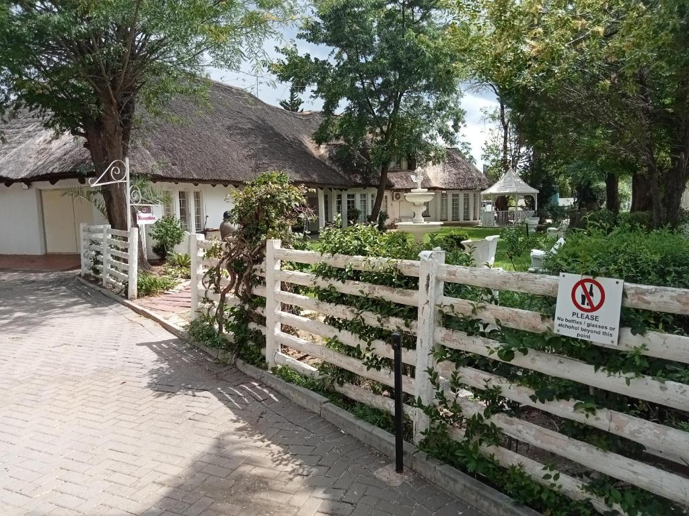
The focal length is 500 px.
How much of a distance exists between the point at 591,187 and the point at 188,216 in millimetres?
31287

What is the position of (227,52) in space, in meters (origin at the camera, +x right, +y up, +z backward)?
(-2.75, 4.85, -11.80)

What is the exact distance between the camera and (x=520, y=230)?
11.4 metres

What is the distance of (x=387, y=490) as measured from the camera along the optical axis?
3.30 metres

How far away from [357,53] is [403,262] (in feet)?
66.6

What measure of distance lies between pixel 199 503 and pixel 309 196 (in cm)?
2103

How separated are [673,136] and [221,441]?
12.3 meters

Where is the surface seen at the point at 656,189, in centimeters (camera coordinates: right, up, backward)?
(772, 169, -1240)

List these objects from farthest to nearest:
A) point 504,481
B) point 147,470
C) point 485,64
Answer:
point 485,64
point 147,470
point 504,481

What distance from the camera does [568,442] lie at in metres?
2.74

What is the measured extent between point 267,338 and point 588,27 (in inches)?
332

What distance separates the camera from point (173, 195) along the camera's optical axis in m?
16.2

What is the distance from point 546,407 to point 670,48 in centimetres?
793

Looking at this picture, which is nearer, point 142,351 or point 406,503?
point 406,503

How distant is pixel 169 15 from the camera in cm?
1011

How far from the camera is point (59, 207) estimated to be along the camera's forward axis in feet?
55.3

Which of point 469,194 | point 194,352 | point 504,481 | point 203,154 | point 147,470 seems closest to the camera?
point 504,481

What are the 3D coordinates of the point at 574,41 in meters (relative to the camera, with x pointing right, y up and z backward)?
(4.39, 4.13, -9.56)

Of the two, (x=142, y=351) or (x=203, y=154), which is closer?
(x=142, y=351)

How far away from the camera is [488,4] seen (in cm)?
952

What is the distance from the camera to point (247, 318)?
5938mm

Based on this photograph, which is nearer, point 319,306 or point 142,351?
point 319,306

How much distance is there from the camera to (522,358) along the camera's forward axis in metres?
2.92
